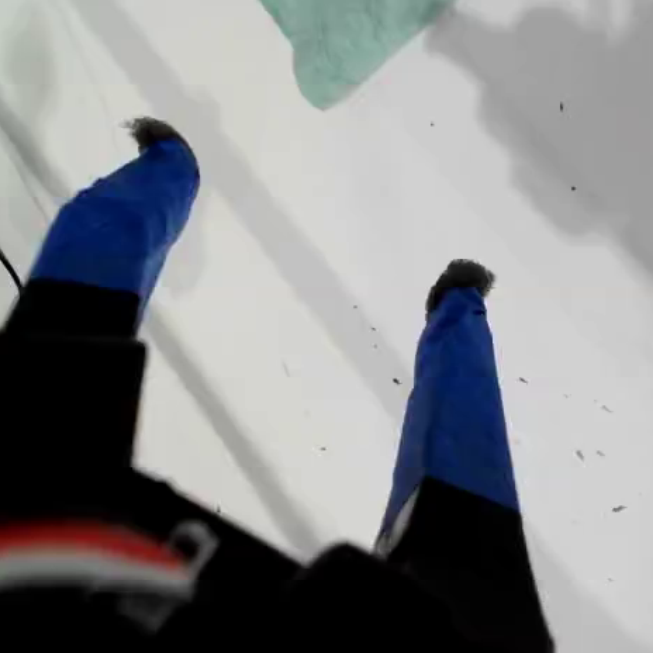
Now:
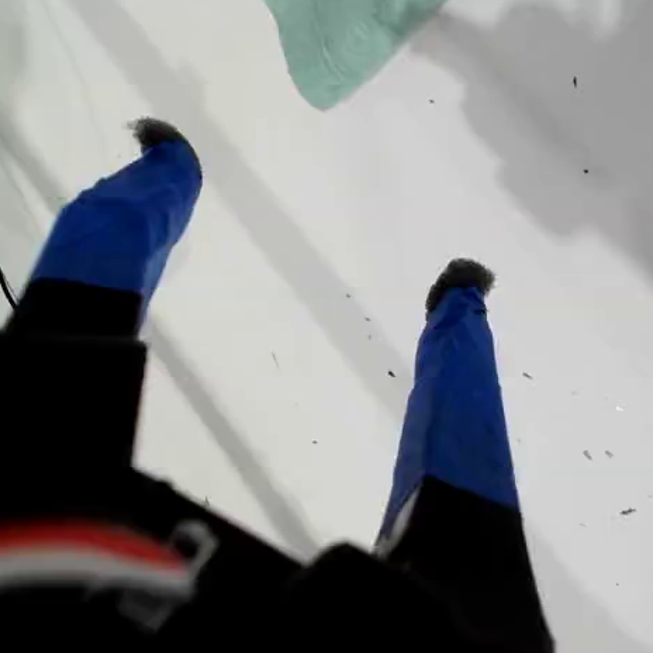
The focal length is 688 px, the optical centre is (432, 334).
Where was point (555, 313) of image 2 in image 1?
[548, 318]
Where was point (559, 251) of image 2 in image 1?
[552, 260]
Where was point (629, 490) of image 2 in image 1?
[621, 489]
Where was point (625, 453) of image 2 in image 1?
[616, 452]
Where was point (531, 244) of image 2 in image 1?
[525, 253]
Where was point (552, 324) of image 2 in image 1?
[546, 329]
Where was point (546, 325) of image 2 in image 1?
[541, 330]
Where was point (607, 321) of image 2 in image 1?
[597, 326]
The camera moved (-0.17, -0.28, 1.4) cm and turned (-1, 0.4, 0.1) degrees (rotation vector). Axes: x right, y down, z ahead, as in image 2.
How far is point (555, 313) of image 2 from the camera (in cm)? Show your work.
In image 1: (548, 318)
Lens distortion: small
Corrected for the turn = (548, 318) rotated by (1, -0.4, -0.1) degrees = (543, 306)
Parallax in x = 543 - 555 = -12 px
Pixels from centre = 543 - 432 = 111 px
Depth = (focal length × move right - pixels from centre × move ahead) / parallax = (688 × (-0.17) - 111 × 1.4) / (-12) = (-116.96 - 155.4) / (-12) = -272.36 / (-12) = 22.7 cm
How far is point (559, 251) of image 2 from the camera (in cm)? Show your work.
In image 1: (552, 260)
Lens distortion: small
Corrected for the turn = (552, 260) rotated by (1, -0.4, -0.1) degrees = (547, 248)
Parallax in x = 547 - 559 = -12 px
Pixels from centre = 547 - 432 = 115 px
Depth = (focal length × move right - pixels from centre × move ahead) / parallax = (688 × (-0.17) - 115 × 1.4) / (-12) = (-116.96 - 161) / (-12) = -277.96 / (-12) = 23.2 cm
